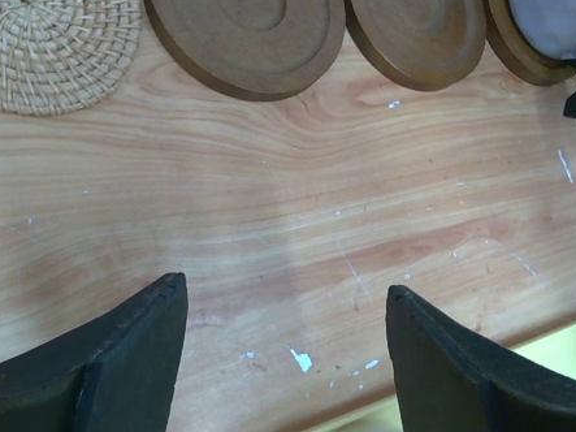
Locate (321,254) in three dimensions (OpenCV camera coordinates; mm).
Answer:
(18, 20, 268)

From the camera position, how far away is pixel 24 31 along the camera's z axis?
21.6 cm

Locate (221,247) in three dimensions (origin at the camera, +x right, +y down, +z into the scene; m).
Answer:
(-0.032, 0.015, 0.244)

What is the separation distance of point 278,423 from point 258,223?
98 millimetres

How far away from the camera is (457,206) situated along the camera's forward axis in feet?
1.03

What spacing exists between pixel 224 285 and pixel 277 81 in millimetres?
106

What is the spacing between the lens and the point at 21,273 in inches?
8.05

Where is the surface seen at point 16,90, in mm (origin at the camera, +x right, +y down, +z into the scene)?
(-113, -52, 210)

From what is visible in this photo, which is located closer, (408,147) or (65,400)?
(65,400)

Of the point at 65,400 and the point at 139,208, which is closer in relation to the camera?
the point at 65,400

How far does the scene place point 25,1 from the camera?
8.55 inches

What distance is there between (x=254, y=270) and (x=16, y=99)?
12.8 centimetres

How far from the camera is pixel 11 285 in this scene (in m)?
0.20

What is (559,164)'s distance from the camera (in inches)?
14.44

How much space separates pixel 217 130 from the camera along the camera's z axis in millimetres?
253

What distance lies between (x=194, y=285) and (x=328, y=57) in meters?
0.14

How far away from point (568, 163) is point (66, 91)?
0.34 metres

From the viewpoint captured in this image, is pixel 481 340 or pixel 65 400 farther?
pixel 481 340

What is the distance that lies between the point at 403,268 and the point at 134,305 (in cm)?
20.1

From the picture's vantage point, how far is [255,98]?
261 mm

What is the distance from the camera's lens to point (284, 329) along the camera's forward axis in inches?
9.89

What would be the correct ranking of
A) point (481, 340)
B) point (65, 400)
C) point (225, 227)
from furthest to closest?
1. point (225, 227)
2. point (481, 340)
3. point (65, 400)

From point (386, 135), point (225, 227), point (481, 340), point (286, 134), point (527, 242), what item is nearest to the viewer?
point (481, 340)
